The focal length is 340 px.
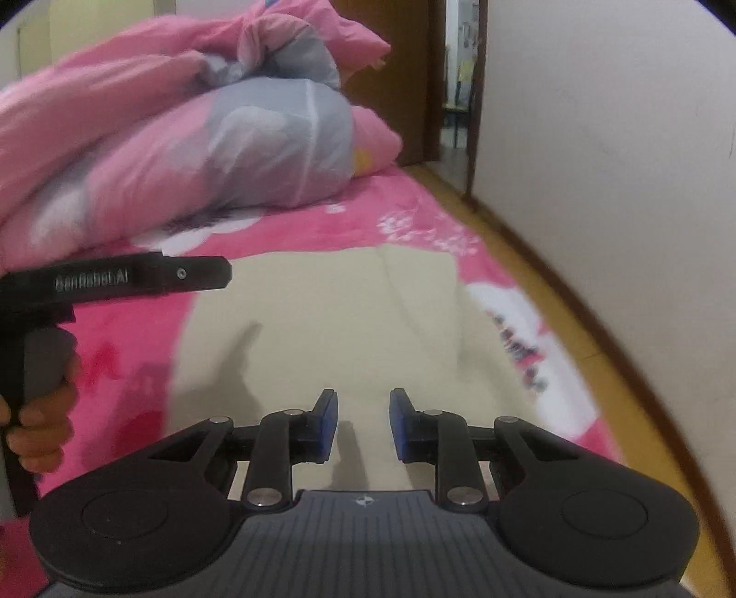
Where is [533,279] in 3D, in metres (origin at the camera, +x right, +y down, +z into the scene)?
(0.662, -0.139, 1.226)

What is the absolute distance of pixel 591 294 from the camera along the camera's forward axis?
38.15 inches

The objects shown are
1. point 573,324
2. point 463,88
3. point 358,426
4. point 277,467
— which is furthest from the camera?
point 463,88

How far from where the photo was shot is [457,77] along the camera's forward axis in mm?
2384

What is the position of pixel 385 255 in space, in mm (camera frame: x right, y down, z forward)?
(16, -49, 276)

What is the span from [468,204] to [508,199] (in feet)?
1.25

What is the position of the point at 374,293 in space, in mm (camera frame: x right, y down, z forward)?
(7, -16, 249)

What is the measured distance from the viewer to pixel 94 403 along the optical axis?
234mm

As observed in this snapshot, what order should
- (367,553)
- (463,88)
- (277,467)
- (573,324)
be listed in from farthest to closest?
1. (463,88)
2. (573,324)
3. (277,467)
4. (367,553)

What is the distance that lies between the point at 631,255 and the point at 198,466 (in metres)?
1.09

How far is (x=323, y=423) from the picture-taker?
0.09 m

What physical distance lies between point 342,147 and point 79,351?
1.459ft

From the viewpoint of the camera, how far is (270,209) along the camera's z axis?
0.49 m

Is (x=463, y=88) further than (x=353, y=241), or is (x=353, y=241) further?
(x=463, y=88)

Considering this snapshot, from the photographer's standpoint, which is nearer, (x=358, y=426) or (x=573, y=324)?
(x=358, y=426)

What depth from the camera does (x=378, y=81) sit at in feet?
5.69

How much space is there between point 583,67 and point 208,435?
1.26 m

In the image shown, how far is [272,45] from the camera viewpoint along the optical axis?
451 millimetres

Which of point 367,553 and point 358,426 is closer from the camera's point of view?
point 367,553

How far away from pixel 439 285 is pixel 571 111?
1.08 m

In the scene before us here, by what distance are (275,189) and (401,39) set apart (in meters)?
1.98

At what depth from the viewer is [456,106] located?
243.6cm

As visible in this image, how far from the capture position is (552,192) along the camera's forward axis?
1.07 metres
